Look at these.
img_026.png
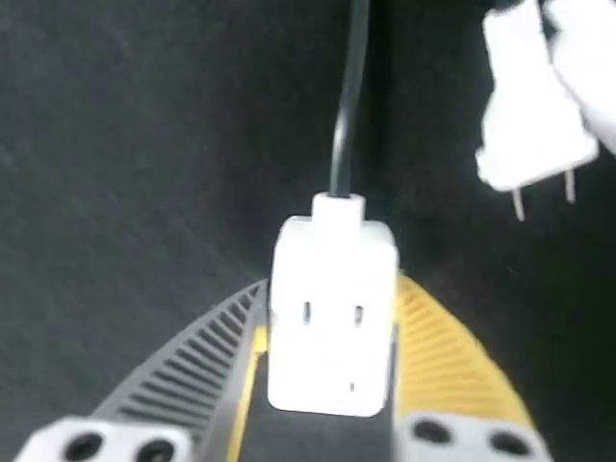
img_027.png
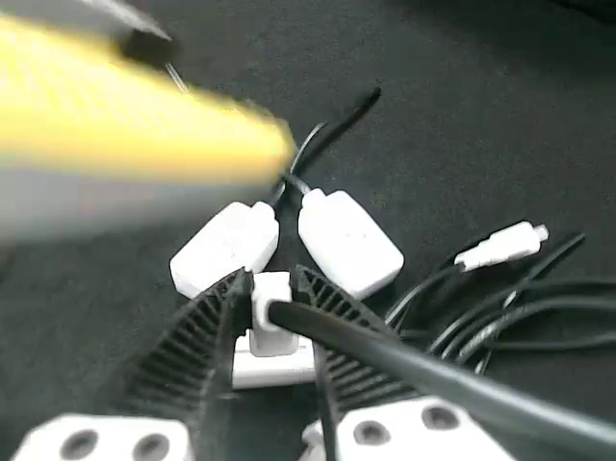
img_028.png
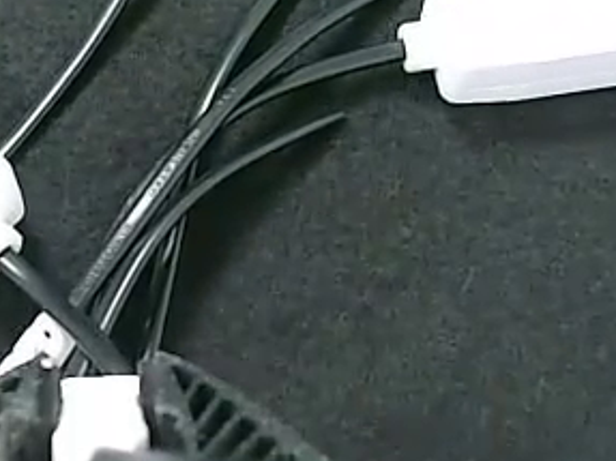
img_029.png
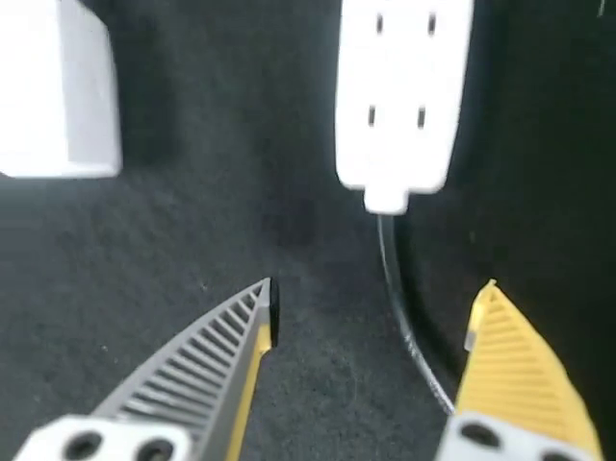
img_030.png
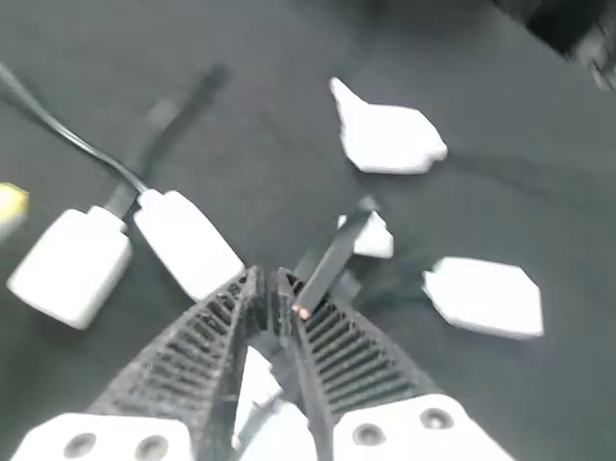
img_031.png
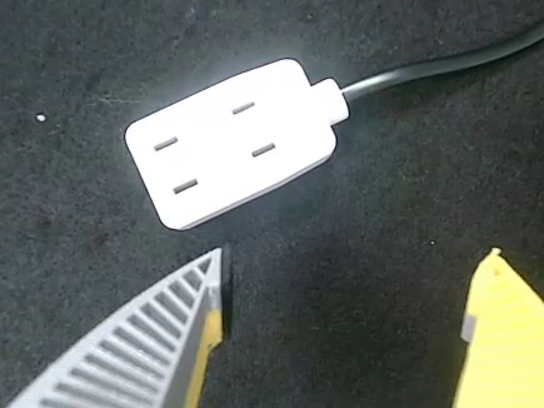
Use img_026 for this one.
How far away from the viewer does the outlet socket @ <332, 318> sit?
The z-distance from the camera to the outlet socket @ <332, 318> is 10.3 centimeters.
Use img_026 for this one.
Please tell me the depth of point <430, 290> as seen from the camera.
From the lens, point <430, 290> is about 13.1 centimeters away.
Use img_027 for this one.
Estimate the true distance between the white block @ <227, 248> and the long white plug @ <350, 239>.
distance from the white block @ <227, 248> to the long white plug @ <350, 239> is roughly 5.6 centimeters
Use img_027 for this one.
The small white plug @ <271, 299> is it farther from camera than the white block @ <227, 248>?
nope
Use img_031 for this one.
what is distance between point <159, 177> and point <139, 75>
Straight-line distance, point <159, 177> to point <139, 75>: 3.7 centimeters.
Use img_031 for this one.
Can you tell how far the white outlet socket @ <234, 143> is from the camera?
The depth of the white outlet socket @ <234, 143> is 14.2 centimeters.
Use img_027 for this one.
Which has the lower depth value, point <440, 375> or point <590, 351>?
Checking point <440, 375> against point <590, 351>, the one with less depth is point <440, 375>.
